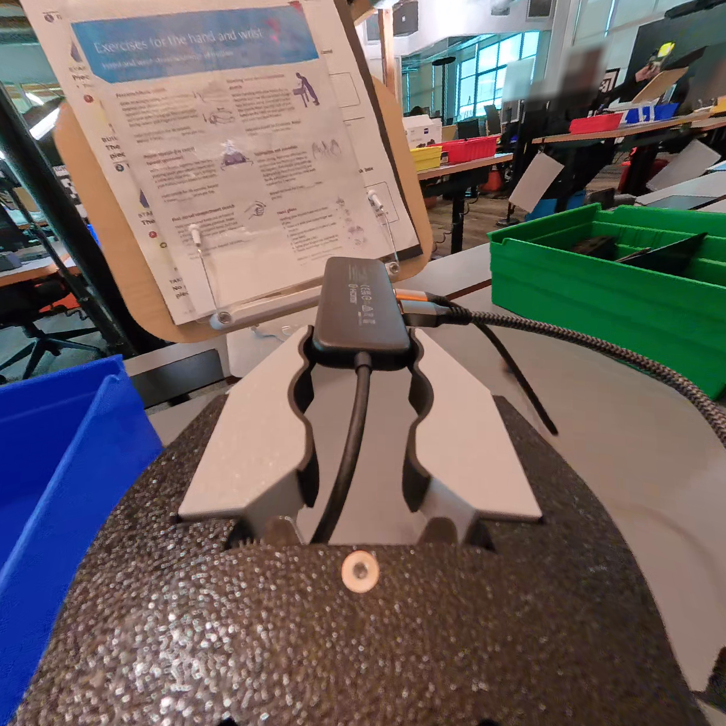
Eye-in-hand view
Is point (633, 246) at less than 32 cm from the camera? no
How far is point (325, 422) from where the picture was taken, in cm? 31.2
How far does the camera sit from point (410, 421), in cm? 29.6
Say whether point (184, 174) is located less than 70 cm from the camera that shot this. yes
